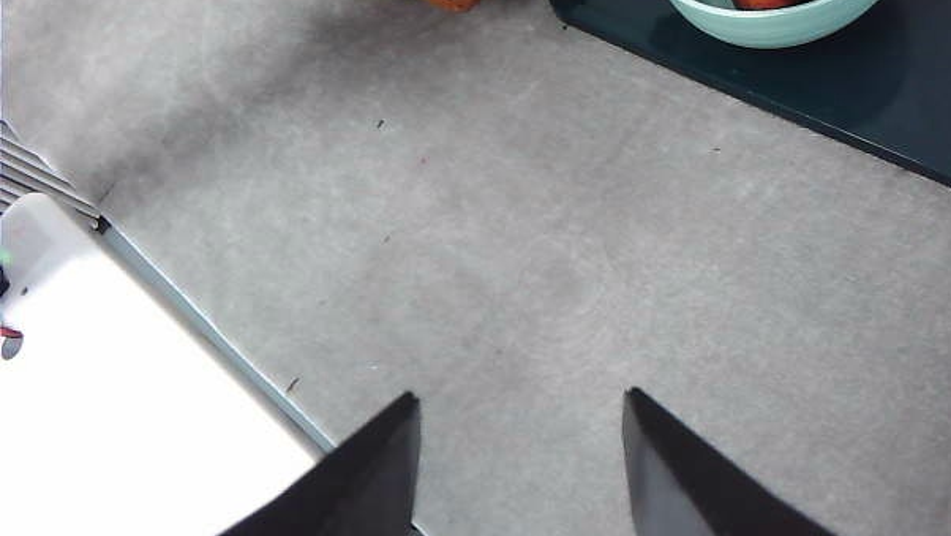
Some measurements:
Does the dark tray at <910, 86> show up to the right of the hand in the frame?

yes

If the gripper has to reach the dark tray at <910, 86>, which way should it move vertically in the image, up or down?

up

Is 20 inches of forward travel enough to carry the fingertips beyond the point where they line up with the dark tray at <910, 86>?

yes

